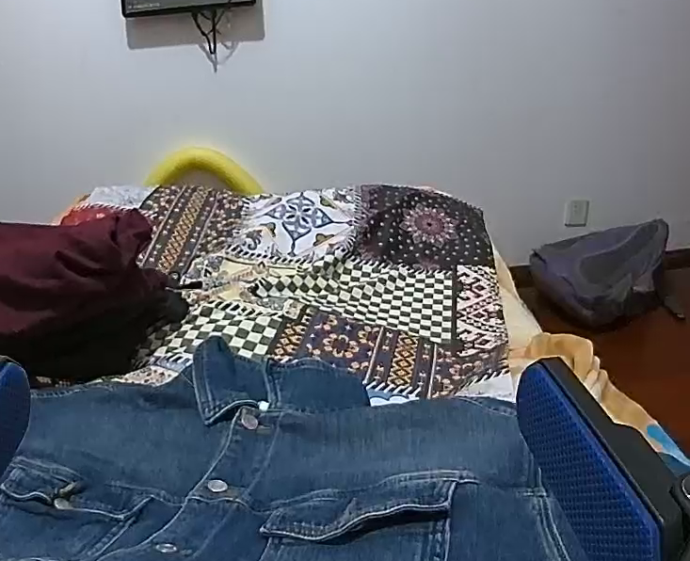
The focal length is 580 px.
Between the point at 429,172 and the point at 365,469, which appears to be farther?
the point at 429,172

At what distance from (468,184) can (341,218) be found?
94.6 centimetres

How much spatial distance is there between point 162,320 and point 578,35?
62.07 inches

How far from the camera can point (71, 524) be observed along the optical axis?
380 mm

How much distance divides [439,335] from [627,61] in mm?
1446

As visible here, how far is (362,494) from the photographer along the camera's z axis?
39.3 centimetres

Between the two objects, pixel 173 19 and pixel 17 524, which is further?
pixel 173 19

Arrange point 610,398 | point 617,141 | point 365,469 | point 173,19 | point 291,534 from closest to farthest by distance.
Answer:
point 291,534 → point 365,469 → point 610,398 → point 173,19 → point 617,141

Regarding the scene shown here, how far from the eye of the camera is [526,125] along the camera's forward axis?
1744 millimetres

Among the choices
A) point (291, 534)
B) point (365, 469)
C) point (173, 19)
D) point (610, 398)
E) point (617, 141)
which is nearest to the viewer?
point (291, 534)

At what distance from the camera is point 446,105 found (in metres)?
1.700

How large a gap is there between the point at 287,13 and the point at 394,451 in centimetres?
141.6

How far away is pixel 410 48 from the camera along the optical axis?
5.302 ft

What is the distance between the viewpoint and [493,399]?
514 millimetres

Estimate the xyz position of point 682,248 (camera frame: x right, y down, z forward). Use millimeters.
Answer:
(1324, -79, 1997)

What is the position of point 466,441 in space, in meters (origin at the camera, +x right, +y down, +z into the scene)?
(0.100, 0.132, 0.456)

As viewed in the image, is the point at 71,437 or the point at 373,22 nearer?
the point at 71,437

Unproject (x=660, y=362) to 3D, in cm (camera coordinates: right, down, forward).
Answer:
(90.6, 25.8, 148.6)

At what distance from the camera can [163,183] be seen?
1708 mm

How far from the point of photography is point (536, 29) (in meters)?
1.613

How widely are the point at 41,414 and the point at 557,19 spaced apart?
1.734m

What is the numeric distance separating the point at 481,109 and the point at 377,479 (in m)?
1.510

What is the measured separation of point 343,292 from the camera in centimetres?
83.1
